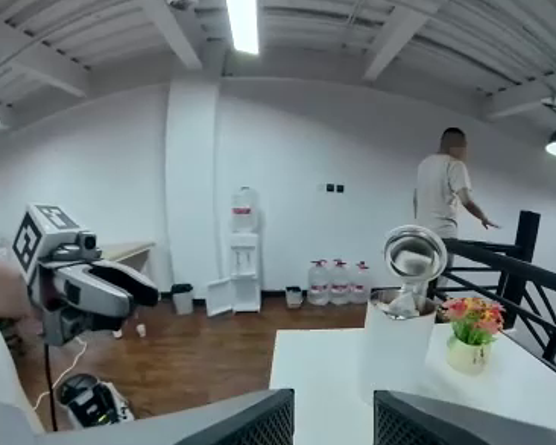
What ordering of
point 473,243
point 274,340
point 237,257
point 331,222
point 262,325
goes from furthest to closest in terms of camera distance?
1. point 331,222
2. point 237,257
3. point 262,325
4. point 274,340
5. point 473,243

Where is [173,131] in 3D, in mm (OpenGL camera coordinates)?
(-1161, 1031, -2578)

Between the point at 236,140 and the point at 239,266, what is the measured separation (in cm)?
143.4

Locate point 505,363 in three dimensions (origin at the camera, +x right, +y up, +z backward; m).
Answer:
(0.617, -0.359, -0.352)

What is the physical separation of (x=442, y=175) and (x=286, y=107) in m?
1.89

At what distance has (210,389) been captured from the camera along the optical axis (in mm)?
1309

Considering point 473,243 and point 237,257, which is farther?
point 237,257

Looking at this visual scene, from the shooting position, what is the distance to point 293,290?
8.606 ft

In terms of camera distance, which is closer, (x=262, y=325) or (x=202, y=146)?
(x=262, y=325)

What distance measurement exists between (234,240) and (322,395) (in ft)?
6.90

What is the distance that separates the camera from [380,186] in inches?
105.05

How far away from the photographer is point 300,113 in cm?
267.7

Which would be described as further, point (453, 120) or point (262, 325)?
point (453, 120)

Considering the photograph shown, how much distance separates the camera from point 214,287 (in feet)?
7.75

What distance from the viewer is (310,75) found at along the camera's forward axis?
2619 mm

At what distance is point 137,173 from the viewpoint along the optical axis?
110.51 inches

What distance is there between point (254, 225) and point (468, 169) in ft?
9.59

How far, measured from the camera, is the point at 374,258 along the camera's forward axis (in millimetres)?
2723

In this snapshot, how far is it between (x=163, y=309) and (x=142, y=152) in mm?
1896

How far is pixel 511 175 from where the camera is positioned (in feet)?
8.07

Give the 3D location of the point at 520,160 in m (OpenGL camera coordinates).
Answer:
(3.607, 1.262, -2.426)

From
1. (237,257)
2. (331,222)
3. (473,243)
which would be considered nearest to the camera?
(473,243)

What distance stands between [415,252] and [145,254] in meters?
3.19
